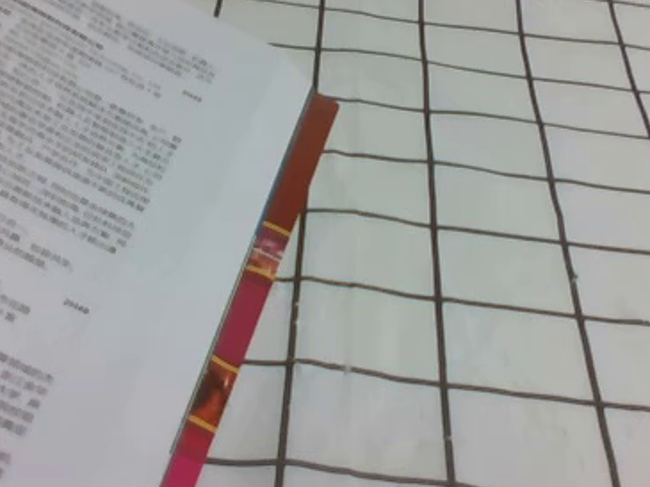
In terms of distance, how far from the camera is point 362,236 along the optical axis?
381 millimetres

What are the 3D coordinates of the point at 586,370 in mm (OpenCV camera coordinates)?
(84, 41, 347)

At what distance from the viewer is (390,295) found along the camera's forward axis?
0.359 m

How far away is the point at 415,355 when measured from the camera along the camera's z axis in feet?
1.115

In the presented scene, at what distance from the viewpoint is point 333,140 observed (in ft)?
1.389

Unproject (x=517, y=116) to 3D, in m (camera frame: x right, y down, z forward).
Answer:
(0.081, -0.053, 0.455)

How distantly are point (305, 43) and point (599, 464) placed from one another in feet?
0.777

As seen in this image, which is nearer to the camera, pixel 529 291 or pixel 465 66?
pixel 529 291

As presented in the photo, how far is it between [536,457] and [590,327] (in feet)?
0.209

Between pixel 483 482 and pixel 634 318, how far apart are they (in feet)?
0.318

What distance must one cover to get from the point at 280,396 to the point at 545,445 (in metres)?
0.080

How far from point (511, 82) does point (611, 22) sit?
8.9 cm

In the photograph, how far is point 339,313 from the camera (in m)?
0.349

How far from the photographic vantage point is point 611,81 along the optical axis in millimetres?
489

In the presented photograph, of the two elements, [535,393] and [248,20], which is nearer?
[535,393]

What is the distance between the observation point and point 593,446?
322 millimetres

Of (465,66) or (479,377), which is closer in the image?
(479,377)

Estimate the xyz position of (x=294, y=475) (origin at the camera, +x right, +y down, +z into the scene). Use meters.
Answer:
(-0.008, 0.064, 0.298)

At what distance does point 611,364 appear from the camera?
350mm

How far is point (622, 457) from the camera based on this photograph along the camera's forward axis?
0.321 m
